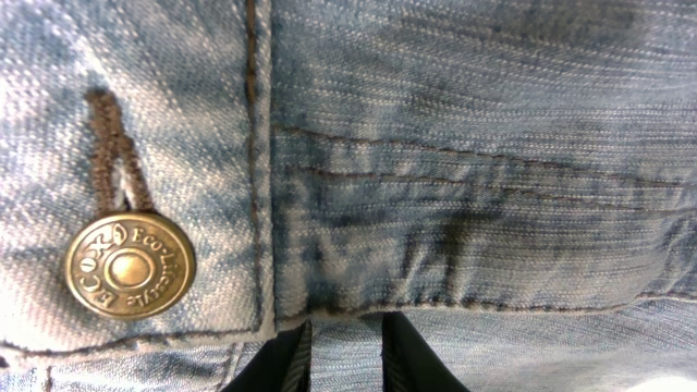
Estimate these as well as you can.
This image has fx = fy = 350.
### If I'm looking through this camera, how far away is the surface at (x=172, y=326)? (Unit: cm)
Depth: 8.2 cm.

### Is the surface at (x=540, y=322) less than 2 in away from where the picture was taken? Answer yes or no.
No

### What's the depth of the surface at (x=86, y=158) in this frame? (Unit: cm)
The camera is 6.3 cm from the surface at (x=86, y=158).

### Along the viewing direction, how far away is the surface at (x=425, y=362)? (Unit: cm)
Around 6.3 cm.

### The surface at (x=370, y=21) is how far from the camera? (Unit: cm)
That's 6.5 cm.

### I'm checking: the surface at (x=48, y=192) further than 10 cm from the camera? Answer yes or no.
No

